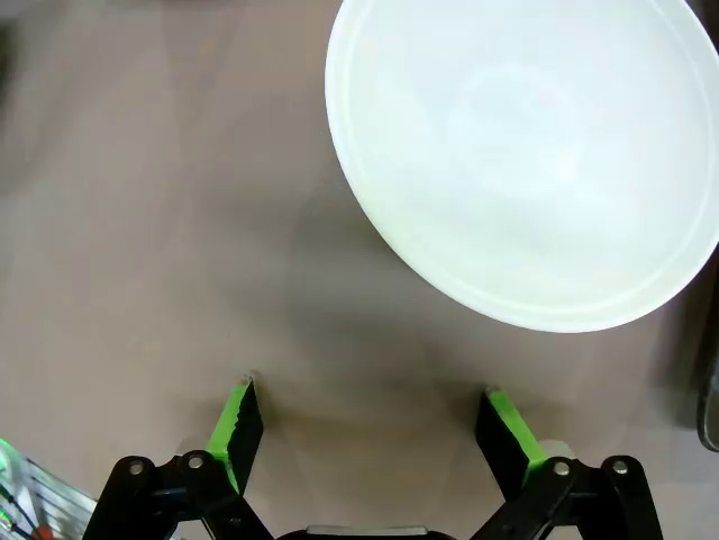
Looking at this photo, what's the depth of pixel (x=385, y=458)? 146 millimeters
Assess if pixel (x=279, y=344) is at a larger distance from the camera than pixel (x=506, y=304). yes
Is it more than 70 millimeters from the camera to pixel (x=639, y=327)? yes
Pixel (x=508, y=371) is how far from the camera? 137 millimeters
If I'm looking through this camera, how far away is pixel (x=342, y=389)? 143 millimeters
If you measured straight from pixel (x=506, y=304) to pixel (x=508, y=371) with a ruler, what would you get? 64 millimeters
